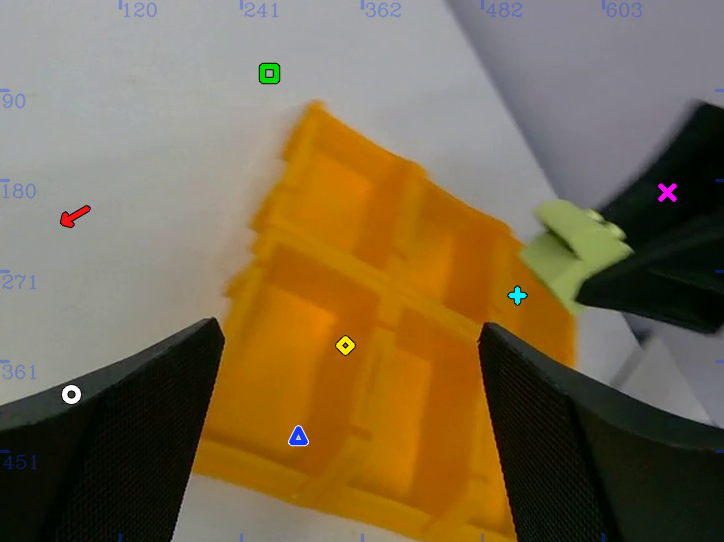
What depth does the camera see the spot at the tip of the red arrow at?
Depth: 37.1 cm.
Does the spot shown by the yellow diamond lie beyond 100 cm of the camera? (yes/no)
No
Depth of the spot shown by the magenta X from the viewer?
It's about 26.1 cm away.
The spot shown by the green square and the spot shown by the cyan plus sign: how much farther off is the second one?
Approximately 8.3 cm.
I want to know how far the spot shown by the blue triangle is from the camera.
It's about 41.1 cm away.
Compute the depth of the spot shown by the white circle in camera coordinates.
I'd estimate 9.0 cm.
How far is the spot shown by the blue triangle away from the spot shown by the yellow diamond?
About 8.5 cm, straight-line.
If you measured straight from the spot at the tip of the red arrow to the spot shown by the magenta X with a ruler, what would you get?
That's roughly 40.8 cm.
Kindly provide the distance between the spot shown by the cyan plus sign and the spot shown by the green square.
About 38.9 cm.
